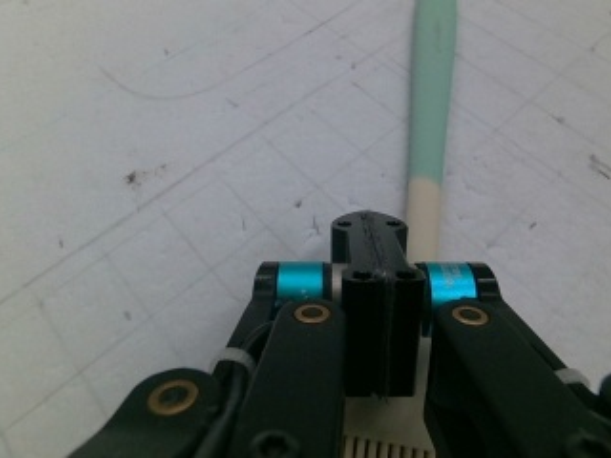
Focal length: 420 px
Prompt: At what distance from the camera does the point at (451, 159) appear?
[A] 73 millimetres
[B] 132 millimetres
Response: B

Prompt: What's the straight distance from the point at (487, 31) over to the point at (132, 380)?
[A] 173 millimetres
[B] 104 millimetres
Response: A

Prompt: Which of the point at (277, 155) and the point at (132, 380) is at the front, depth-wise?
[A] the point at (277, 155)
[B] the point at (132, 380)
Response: B

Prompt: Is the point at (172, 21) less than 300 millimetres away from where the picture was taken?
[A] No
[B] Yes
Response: B

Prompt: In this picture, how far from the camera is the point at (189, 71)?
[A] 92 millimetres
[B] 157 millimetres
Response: B

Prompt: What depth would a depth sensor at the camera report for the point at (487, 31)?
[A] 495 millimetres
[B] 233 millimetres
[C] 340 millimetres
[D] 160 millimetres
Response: D

